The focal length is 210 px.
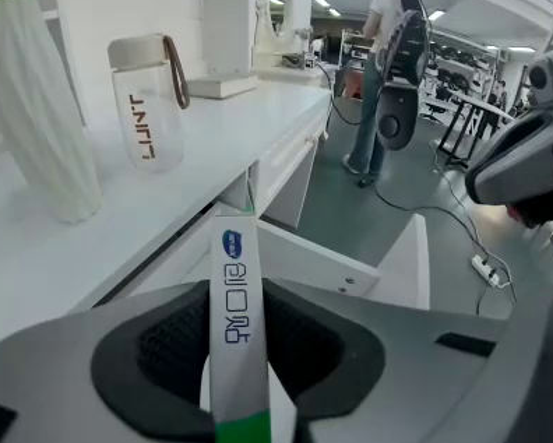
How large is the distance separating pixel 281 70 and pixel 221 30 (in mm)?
509

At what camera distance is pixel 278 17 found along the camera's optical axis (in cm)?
126.8

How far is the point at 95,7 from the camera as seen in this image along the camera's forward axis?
0.27 m

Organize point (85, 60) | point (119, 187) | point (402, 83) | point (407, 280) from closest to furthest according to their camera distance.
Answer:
point (119, 187)
point (407, 280)
point (85, 60)
point (402, 83)

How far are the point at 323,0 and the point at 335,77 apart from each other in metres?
3.54

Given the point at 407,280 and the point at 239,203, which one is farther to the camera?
the point at 239,203

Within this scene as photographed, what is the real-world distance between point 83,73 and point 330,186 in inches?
62.92

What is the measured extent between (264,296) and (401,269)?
0.22 metres

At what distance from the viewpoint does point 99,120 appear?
0.34 meters

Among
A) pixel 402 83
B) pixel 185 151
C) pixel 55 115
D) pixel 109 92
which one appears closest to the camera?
pixel 55 115

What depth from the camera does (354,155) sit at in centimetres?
167.2

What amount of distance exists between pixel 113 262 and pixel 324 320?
0.16 meters

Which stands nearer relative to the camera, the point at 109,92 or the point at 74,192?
the point at 74,192

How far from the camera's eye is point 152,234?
17.0 centimetres

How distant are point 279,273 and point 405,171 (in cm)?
210.4

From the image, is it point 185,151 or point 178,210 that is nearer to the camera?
point 178,210

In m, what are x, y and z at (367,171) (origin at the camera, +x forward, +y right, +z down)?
(1.722, 0.771, -0.394)

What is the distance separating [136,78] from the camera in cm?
14.5

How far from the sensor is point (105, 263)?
14.0 cm

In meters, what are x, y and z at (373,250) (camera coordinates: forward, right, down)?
(1.249, 0.567, 0.179)

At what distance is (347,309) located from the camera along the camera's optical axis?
0.09 metres

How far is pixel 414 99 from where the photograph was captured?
123.9cm

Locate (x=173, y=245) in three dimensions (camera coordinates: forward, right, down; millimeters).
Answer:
(301, -155, 41)
